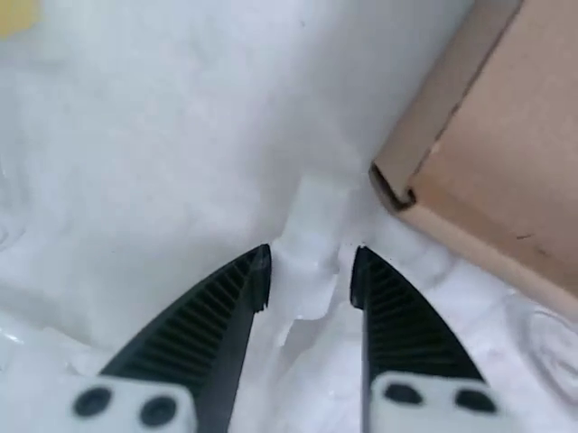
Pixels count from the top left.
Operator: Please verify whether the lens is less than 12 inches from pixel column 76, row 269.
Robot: Yes
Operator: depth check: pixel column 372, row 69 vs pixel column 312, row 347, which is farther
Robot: Pixel column 312, row 347
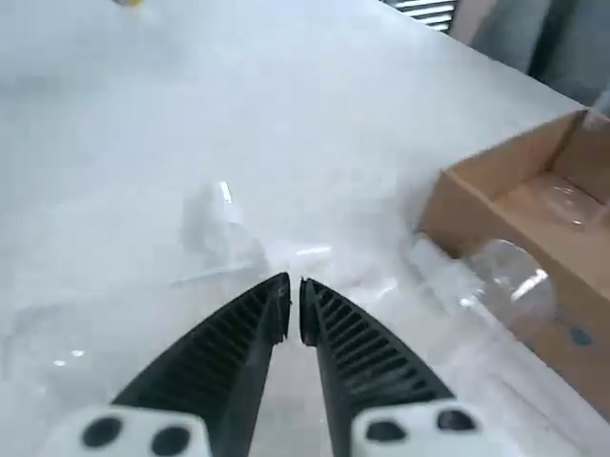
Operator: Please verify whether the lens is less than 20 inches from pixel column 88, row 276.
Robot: Yes
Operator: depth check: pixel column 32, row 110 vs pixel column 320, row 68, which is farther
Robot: Pixel column 320, row 68
